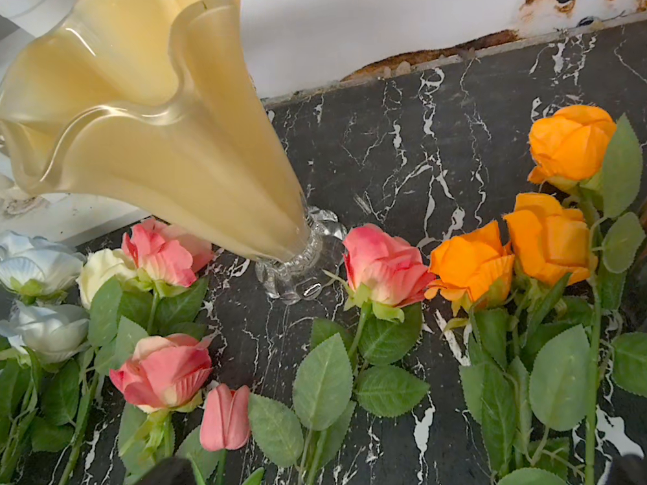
In the comparison between the orange roses located at [548, 235] and the spot at [349, 338], the closer to the camera is the orange roses located at [548, 235].
Of the spot at [169, 288] and the pink tulip located at [224, 416], the more remote from the camera is the spot at [169, 288].
The scene depth at the spot at [21, 252] is 49.0 centimetres.
The spot at [524, 341] and the spot at [326, 242] differ in depth, and the closer of them is the spot at [524, 341].
The Euclidean distance from the orange roses located at [548, 235] to the pink tulip located at [224, 416] measures 27.1 centimetres.
Of the spot at [239, 109] and the spot at [311, 371], the one farther from the camera is the spot at [311, 371].
In the real scene, the spot at [311, 371] and the spot at [326, 242] are separated by 11.7 centimetres, point to point.
